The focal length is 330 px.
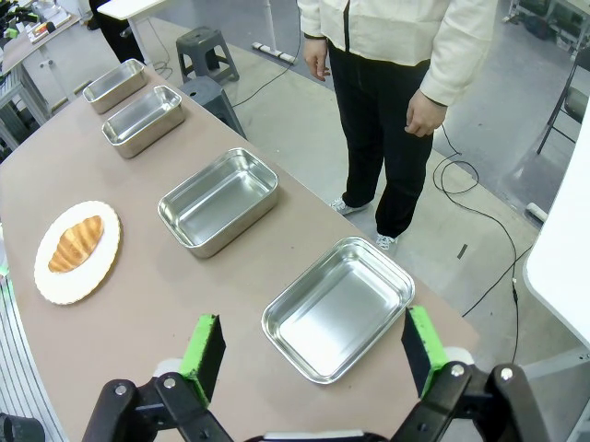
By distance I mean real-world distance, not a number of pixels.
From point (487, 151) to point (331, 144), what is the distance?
3.129 feet

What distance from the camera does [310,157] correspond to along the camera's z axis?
6.032ft

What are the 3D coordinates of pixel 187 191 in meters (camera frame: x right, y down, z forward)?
(-0.185, -0.062, 0.547)

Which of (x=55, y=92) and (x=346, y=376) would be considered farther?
(x=55, y=92)

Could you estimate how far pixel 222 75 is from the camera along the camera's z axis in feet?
7.234

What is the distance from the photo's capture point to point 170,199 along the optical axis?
529 mm

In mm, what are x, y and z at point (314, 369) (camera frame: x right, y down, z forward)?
(26, 189, 416)

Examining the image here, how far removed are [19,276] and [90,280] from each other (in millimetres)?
237

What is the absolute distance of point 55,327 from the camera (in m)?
0.472

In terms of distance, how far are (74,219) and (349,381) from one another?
0.599m

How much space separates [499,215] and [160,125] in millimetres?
1592

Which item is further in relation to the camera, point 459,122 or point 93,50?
point 93,50

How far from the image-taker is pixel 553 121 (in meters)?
1.575

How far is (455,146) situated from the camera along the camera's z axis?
176.6cm

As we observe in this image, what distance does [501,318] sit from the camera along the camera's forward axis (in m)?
1.238

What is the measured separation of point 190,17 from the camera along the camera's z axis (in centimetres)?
315.7

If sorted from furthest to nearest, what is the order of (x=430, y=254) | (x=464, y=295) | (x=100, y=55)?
1. (x=100, y=55)
2. (x=430, y=254)
3. (x=464, y=295)
